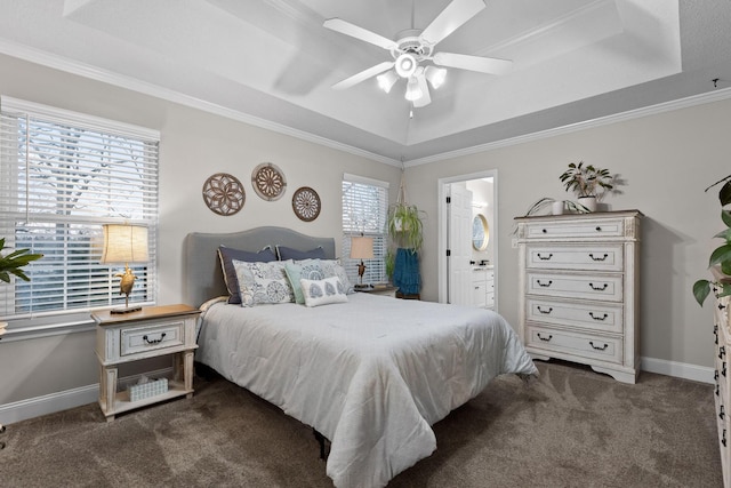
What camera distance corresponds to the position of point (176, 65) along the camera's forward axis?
2.63 meters

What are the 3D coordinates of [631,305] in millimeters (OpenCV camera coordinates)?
(2293, 533, 3061)

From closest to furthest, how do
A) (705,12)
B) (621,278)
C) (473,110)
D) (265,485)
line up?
(265,485) → (705,12) → (621,278) → (473,110)

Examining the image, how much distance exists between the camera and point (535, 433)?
220 centimetres

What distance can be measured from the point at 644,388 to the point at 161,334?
383cm

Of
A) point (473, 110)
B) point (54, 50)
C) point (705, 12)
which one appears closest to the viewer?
point (705, 12)

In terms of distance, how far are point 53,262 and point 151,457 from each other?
61.5 inches

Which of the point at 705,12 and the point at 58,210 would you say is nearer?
the point at 705,12

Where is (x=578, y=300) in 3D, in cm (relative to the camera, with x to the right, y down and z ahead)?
(200, 53, 333)

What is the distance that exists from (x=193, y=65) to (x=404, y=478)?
3.02 m

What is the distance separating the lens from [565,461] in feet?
6.31

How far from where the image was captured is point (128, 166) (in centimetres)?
284

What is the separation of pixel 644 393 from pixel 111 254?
13.5ft

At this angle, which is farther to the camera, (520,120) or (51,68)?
(520,120)

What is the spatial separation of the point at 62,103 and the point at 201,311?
1.80m

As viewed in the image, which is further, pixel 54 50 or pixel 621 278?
pixel 621 278

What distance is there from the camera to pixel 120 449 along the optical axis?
6.63 ft

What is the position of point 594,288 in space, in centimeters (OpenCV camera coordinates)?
(210, 41, 325)

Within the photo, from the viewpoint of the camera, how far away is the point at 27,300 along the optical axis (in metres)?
2.42

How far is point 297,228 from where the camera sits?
13.3 feet

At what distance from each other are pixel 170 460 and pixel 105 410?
791 mm

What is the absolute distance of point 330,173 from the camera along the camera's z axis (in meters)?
4.41

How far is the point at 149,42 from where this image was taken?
2414 millimetres
